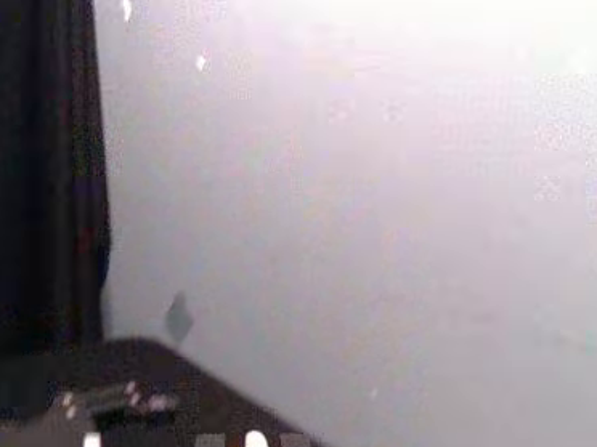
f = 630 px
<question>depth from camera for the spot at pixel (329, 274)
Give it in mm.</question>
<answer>roughly 600 millimetres</answer>
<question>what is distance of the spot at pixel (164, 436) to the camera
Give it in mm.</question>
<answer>roughly 613 millimetres</answer>
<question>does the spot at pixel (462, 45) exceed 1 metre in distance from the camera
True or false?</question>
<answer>false</answer>
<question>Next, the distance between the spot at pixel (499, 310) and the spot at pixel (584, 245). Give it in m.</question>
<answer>roughly 0.078 metres</answer>
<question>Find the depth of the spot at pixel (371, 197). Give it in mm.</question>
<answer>roughly 554 millimetres</answer>
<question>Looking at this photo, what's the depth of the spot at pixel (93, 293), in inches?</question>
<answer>roughly 37.7 inches</answer>
